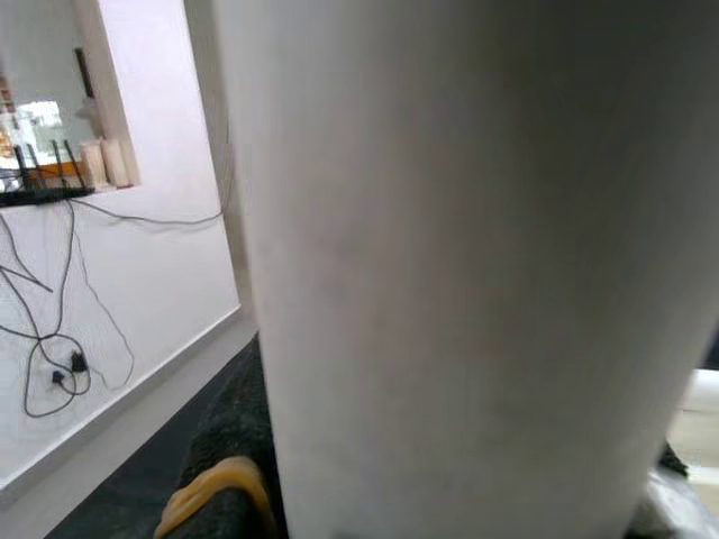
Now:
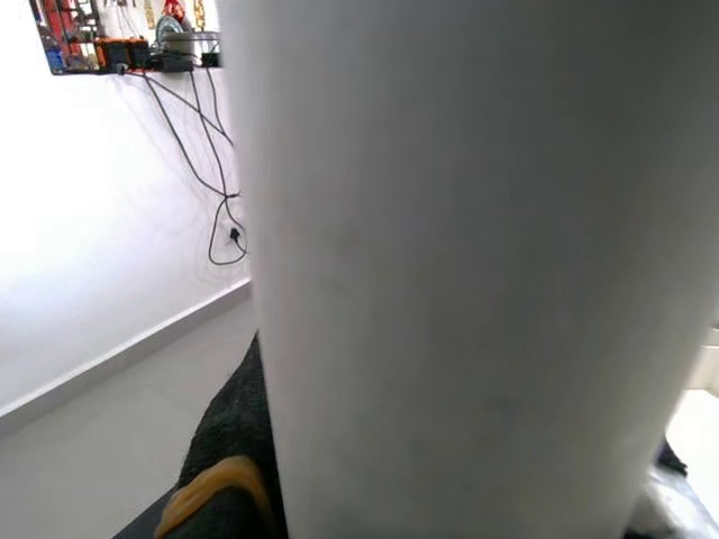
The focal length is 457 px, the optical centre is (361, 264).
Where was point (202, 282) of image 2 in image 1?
[20, 442]
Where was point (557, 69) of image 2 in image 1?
out of view
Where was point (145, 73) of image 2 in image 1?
out of view
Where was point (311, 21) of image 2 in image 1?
out of view
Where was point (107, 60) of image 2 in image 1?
out of view
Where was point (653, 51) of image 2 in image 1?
out of view
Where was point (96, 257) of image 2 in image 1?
out of view
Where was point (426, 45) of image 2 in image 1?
out of view
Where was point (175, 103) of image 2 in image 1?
out of view
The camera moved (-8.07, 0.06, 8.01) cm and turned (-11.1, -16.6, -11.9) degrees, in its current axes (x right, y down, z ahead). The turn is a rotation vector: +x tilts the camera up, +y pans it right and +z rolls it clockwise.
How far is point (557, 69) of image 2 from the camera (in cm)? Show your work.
In image 1: out of view, so can't triangulate
Depth ~ 3.9 cm
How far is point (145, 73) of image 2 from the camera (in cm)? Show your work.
In image 1: out of view, so can't triangulate
Depth ~ 111.2 cm
